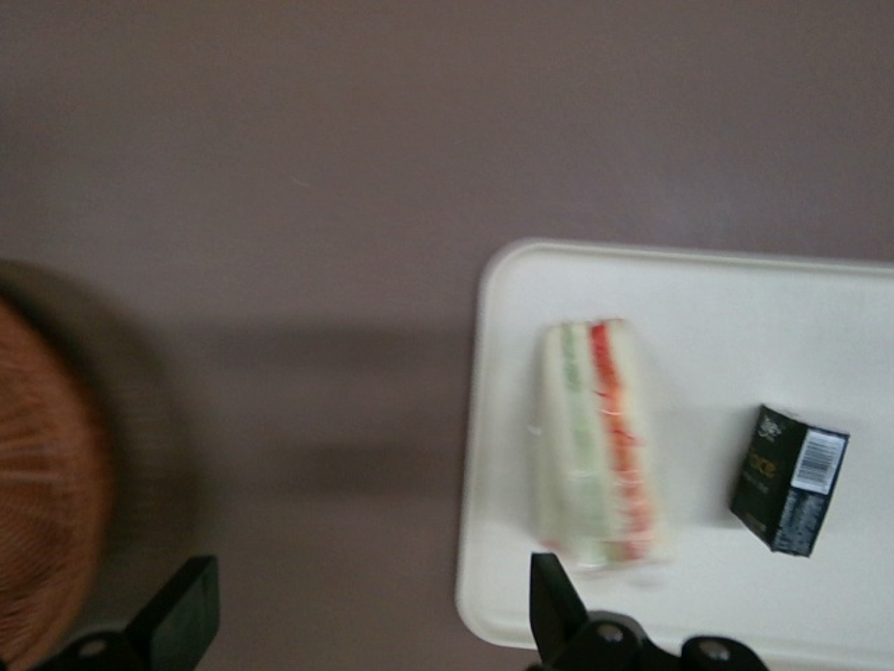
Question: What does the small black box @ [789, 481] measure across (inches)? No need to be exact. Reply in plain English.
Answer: The real width of the small black box @ [789, 481] is roughly 2 in.

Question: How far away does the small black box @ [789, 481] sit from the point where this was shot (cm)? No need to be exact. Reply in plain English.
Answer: In camera coordinates, the small black box @ [789, 481] has a depth of 29 cm.

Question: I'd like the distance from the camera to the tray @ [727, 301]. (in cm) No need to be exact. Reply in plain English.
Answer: From where the picture was taken, the tray @ [727, 301] is about 34 cm away.

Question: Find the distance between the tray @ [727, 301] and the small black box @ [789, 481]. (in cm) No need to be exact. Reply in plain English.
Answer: The distance of the tray @ [727, 301] from the small black box @ [789, 481] is about 11 cm.

